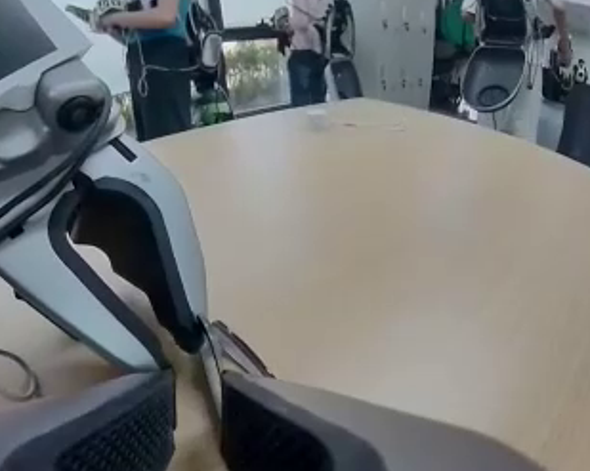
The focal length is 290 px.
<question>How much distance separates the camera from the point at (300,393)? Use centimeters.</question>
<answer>7.0 centimeters.</answer>
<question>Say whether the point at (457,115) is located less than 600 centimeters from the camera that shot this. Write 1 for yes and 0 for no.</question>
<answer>1</answer>
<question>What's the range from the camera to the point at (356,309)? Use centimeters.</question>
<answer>18.8 centimeters.</answer>
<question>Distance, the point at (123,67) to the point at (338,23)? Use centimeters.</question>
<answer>144.2 centimeters.</answer>
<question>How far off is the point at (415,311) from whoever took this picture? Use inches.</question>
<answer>7.5 inches.</answer>
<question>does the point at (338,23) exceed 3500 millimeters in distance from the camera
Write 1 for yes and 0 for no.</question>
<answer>0</answer>
